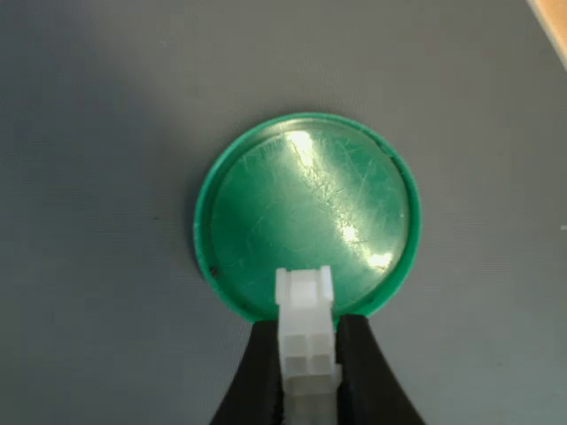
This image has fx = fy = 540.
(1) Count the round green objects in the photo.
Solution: One
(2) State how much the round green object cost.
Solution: Can't tell from the photo
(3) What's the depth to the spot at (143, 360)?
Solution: About 8.3 inches
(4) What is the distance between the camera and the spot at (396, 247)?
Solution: About 8.3 inches
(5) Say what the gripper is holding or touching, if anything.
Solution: The gripper doesn't appear to be holding anything; its tip overlaps the edge of the round green object in view, but whether they touch isn't clear.
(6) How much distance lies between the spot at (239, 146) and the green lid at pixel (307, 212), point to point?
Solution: About 1.4 inches
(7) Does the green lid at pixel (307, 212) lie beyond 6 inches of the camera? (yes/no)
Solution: Yes
